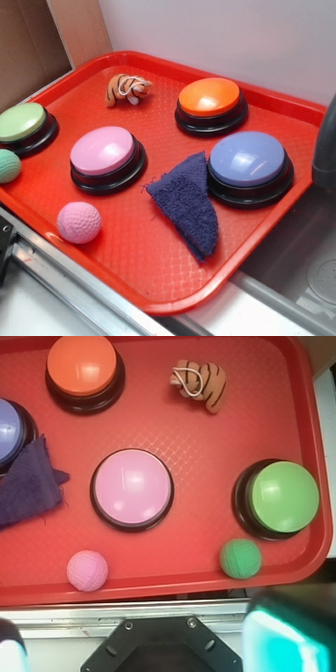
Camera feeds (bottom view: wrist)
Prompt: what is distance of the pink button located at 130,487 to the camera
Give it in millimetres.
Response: 283 millimetres

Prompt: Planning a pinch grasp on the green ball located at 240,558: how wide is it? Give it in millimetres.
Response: 40 millimetres

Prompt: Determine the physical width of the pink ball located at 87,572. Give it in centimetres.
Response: 4.1 centimetres

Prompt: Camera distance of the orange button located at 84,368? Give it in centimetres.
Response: 28.3 centimetres

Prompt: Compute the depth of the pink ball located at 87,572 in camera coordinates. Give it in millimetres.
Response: 284 millimetres

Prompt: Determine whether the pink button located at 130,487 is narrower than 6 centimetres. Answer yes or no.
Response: No

